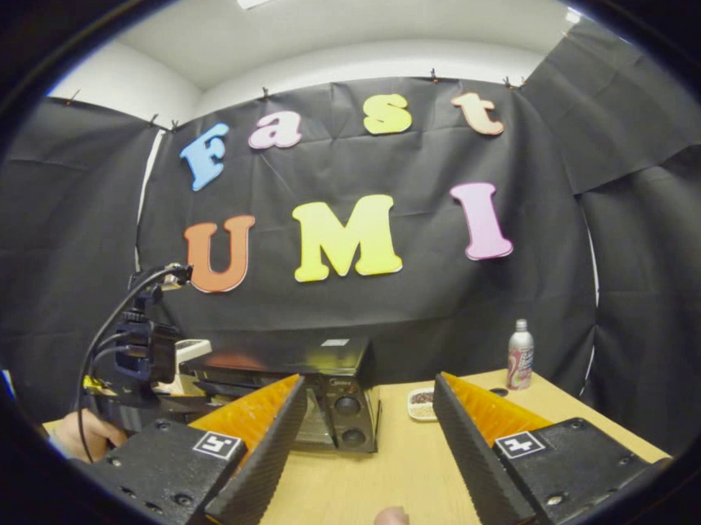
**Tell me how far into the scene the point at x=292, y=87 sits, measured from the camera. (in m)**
I'd estimate 1.050 metres.

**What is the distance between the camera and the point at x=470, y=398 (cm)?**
10.6 centimetres from the camera.

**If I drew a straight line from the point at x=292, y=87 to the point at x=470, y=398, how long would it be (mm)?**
approx 1497 millimetres

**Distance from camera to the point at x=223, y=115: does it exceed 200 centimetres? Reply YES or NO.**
NO

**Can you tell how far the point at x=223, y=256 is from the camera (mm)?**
Looks like 915 millimetres.

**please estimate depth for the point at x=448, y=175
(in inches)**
Maybe 33.9 inches.

